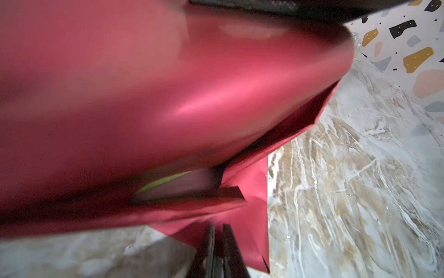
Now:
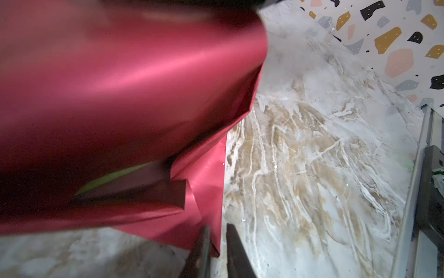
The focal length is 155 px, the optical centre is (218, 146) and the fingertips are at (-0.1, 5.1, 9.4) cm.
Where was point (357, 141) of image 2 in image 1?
[393, 162]
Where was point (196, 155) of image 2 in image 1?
[250, 163]
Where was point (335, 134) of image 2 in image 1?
[370, 153]
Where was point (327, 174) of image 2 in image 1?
[366, 195]
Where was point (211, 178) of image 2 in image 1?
[255, 189]
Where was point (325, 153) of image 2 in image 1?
[362, 171]
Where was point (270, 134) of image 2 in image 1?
[307, 148]
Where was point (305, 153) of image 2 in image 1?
[343, 170]
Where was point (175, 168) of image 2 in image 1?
[227, 174]
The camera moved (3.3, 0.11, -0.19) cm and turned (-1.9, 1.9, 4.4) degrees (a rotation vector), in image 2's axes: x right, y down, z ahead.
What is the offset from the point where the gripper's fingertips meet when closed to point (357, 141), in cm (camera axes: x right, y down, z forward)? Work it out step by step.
Same point in image 1: (393, 162)
Lens distortion: small
Corrected for the turn = (393, 162) rotated by (1.9, -1.9, -4.4) degrees = (382, 144)
Disparity in x = 382 - 357 = 25 px
Pixels from centre = 382 - 218 = 164 px
Depth = (focal length * move right - pixels from centre * move ahead) / disparity = (155 * 3.3 - 164 * (-0.19)) / 25 = (511.5 - (-31.16)) / 25 = 542.66 / 25 = 21.7 cm
Right of the camera = (x - centre x) * depth / focal length = (357 - 218) * 21.7 / 155 = 19.5 cm
Down from the camera = (y - centre y) * depth / focal length = (141 - 146) * 21.7 / 155 = -0.7 cm
From the fingertips = (right, down, depth) - fingertips = (19.5, -0.7, 21.7) - (-0.1, 5.1, 9.4) = (19.6, -5.8, 12.3) cm
Between the fingers? no
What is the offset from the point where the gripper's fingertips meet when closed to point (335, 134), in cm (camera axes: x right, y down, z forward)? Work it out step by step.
Same point in image 1: (370, 153)
Lens distortion: small
Corrected for the turn = (370, 153) rotated by (1.9, -1.9, -4.4) degrees = (360, 137)
Disparity in x = 360 - 335 = 25 px
Pixels from centre = 360 - 218 = 142 px
Depth = (focal length * move right - pixels from centre * move ahead) / disparity = (155 * 3.3 - 142 * (-0.19)) / 25 = (511.5 - (-26.98)) / 25 = 538.48 / 25 = 21.5 cm
Right of the camera = (x - centre x) * depth / focal length = (335 - 218) * 21.5 / 155 = 16.2 cm
Down from the camera = (y - centre y) * depth / focal length = (134 - 146) * 21.5 / 155 = -1.7 cm
From the fingertips = (right, down, depth) - fingertips = (16.2, -1.7, 21.5) - (-0.1, 5.1, 9.4) = (16.3, -6.8, 12.1) cm
Between the fingers? no
